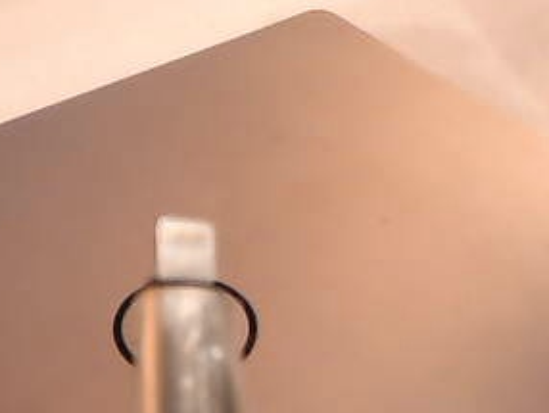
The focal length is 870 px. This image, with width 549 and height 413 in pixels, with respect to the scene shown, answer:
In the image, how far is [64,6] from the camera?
1.356 ft

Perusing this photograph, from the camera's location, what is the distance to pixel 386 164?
30.8 centimetres

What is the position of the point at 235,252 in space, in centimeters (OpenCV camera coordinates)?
(-1.2, 1.4, 26.8)

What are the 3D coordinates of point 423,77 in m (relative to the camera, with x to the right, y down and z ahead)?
(0.059, -0.051, 0.353)

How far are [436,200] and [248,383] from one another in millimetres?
101

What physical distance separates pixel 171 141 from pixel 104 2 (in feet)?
0.455

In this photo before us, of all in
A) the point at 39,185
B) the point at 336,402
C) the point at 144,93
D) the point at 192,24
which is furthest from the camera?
the point at 192,24

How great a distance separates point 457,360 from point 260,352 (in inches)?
2.20

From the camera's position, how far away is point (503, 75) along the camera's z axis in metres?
0.399

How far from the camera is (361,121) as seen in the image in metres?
0.327

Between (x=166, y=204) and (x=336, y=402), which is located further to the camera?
(x=166, y=204)

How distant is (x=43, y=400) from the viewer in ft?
0.726

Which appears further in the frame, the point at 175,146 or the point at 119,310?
the point at 175,146

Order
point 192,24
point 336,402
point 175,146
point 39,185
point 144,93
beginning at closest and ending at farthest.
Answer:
point 336,402 < point 39,185 < point 175,146 < point 144,93 < point 192,24

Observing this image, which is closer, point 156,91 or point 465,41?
point 156,91

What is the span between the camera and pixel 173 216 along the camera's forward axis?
279mm

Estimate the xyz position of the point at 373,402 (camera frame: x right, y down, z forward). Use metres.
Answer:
(0.026, 0.052, 0.228)

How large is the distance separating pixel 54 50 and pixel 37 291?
0.165 m

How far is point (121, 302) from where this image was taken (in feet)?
0.817

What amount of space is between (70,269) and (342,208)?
9.0 cm

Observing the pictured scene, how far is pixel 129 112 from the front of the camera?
32.0cm

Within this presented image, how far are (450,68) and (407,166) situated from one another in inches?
4.27

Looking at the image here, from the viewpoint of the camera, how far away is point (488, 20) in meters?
0.438
